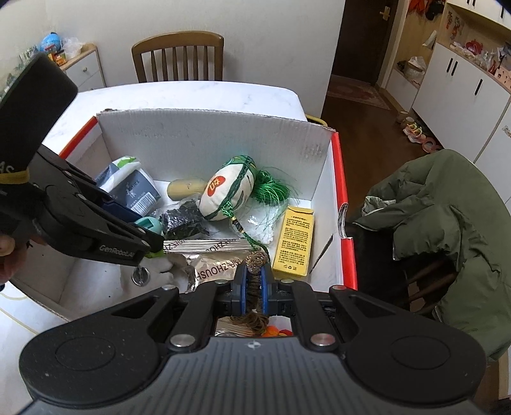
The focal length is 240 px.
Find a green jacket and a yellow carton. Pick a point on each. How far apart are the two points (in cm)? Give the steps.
Green jacket: pixel (447, 208), depth ≈ 39.5 cm
Yellow carton: pixel (295, 239), depth ≈ 22.4 cm
Difference in the image plane ≈ 38.7 cm
Depth difference = 39.5 - 22.4 = 17.1 cm
Straight-line distance = √(difference in the image plane² + depth difference²) = √(38.7² + 17.1²) = 42.3 cm
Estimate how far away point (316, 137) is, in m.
0.22
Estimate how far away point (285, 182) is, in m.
0.28
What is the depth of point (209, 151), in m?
0.26
